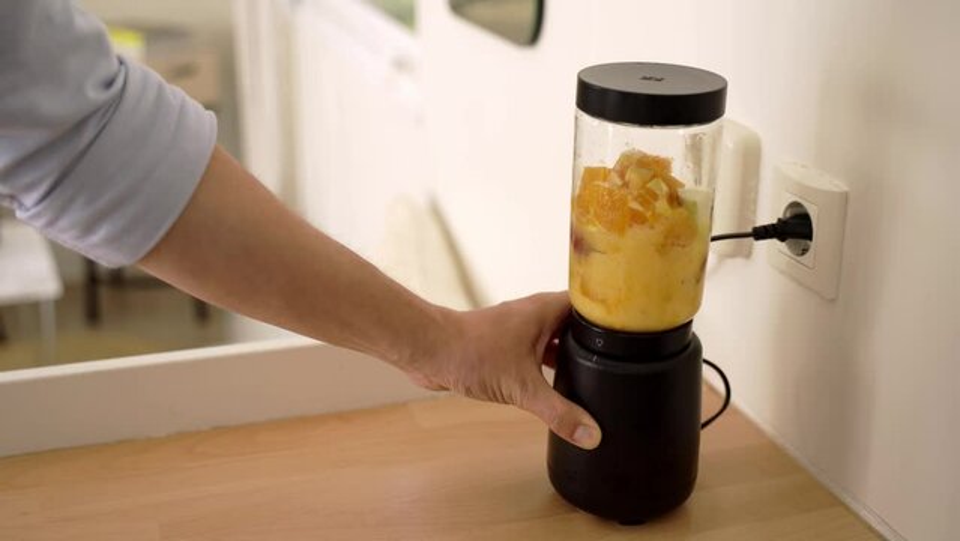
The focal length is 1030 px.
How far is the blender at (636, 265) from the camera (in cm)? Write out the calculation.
Endpoints: (668, 62), (630, 525)
Actual size: about 35.1 cm
Apparent size = sqrt((668 - 630)^2 + (525 - 62)^2) = 465 px
Depth = focal length * actual size / apparent size = 1030 * 35.1 / 465 = 77.7 cm
